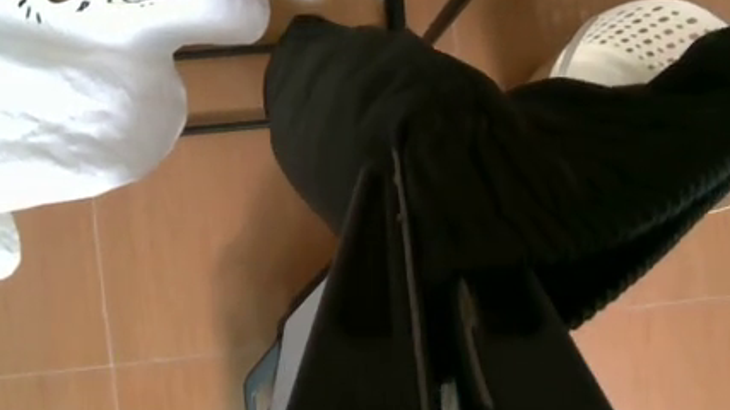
(1) How far do you reckon pixel (270, 248) is from pixel (308, 258) in m? Reply in plain English.
Solution: Around 0.09m.
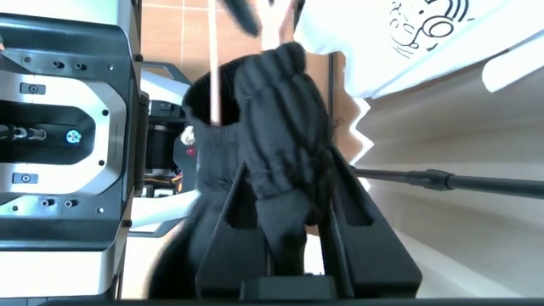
(2) How far do you reckon pixel (162, 171) is from pixel (57, 228) in m? Reply in plain English.
Solution: Around 0.69m.
